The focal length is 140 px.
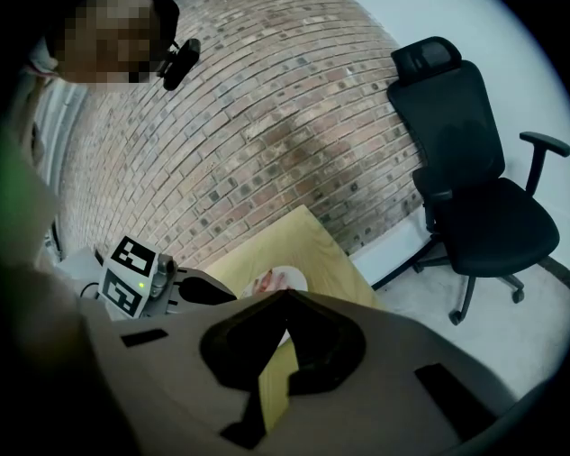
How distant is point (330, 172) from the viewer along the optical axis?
52.1 centimetres

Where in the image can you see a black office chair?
[474,177]

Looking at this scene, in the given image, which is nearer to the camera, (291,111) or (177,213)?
(291,111)

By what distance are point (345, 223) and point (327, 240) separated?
1.365ft

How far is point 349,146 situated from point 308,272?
544mm

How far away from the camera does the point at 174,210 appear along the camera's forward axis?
54.3 cm

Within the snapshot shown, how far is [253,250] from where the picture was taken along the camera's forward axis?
45.4cm

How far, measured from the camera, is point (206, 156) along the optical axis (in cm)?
46.9

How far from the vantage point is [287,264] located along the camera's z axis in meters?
0.265

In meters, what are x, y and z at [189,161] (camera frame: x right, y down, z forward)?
(-0.406, -0.277, 0.469)

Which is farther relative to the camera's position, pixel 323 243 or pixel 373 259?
pixel 373 259

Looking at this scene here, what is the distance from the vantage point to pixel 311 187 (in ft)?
1.780

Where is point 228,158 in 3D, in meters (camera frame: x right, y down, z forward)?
(-0.228, -0.277, 0.481)

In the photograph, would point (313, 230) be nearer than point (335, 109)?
Yes

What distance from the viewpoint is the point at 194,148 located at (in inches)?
17.75

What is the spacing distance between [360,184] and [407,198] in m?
0.330

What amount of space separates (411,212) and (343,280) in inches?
31.93

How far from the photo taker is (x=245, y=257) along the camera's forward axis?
44.4cm
